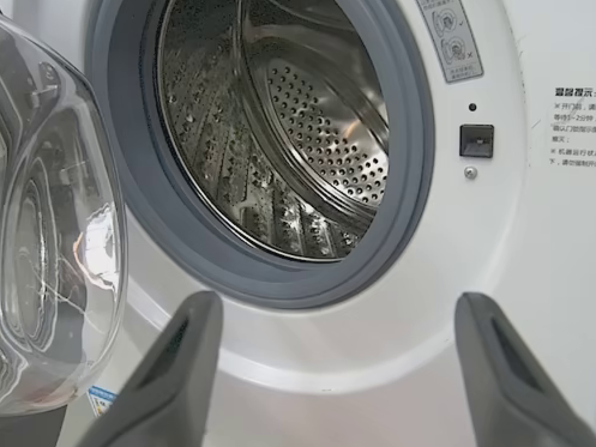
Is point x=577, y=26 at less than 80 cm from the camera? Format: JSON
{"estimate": true}

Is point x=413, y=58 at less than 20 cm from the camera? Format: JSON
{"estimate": false}

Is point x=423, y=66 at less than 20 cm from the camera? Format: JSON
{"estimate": false}

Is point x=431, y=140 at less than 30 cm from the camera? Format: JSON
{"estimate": false}

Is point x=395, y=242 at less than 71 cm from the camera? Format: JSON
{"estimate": true}

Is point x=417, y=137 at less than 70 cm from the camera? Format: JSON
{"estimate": true}

